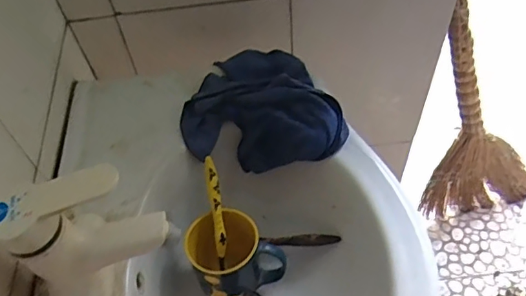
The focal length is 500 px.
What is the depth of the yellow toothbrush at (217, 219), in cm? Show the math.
Edges: (209, 156), (224, 269)
Actual span across the line of sight ≈ 13.9 cm
Span in pixels = √((224 − 209)² + (269 − 156)²) = 114 px
Depth = focal length × actual span ÷ span in pixels = 500 × 13.9 ÷ 114 = 61.0 cm
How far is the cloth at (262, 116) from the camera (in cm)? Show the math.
Edges: (180, 127), (348, 127)
Actual span across the line of sight ≈ 22.2 cm
Span in pixels = 348 − 180 = 168 px
Depth = focal length × actual span ÷ span in pixels = 500 × 22.2 ÷ 168 = 66.1 cm
